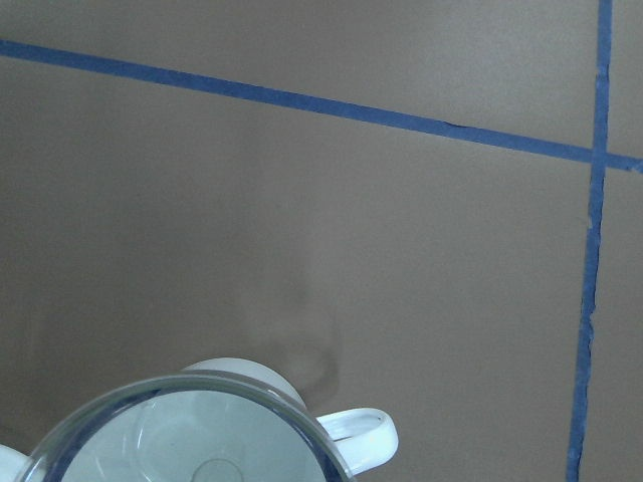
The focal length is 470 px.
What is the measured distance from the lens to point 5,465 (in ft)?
0.773

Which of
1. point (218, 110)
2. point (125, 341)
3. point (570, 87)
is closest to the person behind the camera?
point (125, 341)

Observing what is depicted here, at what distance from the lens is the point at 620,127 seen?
0.302 m

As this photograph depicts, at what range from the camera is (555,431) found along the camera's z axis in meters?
0.274

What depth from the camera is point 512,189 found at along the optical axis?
29.0 centimetres

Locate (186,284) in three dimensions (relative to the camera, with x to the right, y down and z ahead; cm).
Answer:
(-7.7, 2.3, 26.6)

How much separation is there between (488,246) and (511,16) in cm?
15.4

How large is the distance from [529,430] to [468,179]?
0.502 feet

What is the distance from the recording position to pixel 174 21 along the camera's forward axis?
28.4 cm

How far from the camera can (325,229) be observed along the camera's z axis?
276 mm

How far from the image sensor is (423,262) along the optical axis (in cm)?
27.9

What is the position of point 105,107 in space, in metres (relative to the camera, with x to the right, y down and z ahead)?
(-0.127, -0.080, 0.274)

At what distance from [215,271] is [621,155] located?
0.266 m

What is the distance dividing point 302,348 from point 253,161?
0.373 ft

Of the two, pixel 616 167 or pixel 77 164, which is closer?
pixel 77 164

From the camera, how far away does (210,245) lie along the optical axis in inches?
10.61

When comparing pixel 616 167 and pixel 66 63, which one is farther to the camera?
pixel 616 167

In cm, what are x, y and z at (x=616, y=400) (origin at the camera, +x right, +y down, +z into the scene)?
(17.7, 9.4, 28.0)

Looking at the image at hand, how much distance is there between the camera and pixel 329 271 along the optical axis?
10.77 inches

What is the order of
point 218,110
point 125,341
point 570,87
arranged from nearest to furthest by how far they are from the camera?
1. point 125,341
2. point 218,110
3. point 570,87

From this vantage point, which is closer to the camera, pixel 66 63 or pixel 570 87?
pixel 66 63

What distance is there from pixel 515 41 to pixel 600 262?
151mm

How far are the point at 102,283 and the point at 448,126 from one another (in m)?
0.225
